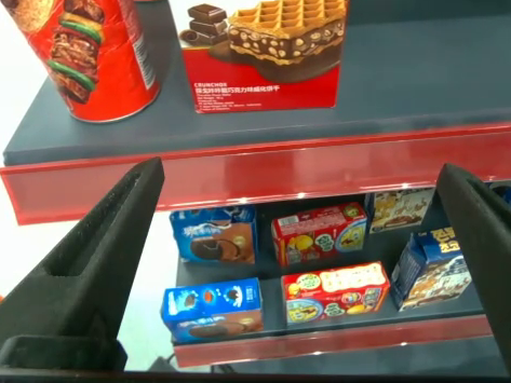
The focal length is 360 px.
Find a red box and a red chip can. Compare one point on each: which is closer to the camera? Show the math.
Red box: at (338, 291), depth ≈ 48.0 cm
Red chip can: at (81, 30), depth ≈ 19.7 cm
Compare the depths: 19.7 < 48.0
Answer: red chip can
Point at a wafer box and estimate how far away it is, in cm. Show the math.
Position in the image: (261, 41)
Edge pixels: (183, 53), (340, 53)
Apparent span = 340 − 183 = 157 px
Real span ≈ 9.3 cm
Distance = focal length × real span / apparent span = 360 × 9.3 / 157 = 21.3 cm
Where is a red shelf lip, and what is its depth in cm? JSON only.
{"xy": [313, 167], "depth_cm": 22.7}
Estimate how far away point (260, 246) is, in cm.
61.5
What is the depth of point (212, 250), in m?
0.585
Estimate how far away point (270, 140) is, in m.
0.229
